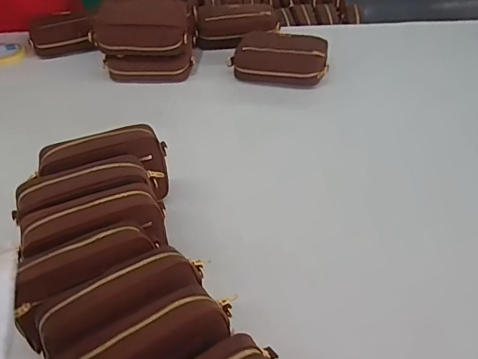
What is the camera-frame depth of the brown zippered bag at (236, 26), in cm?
101.7
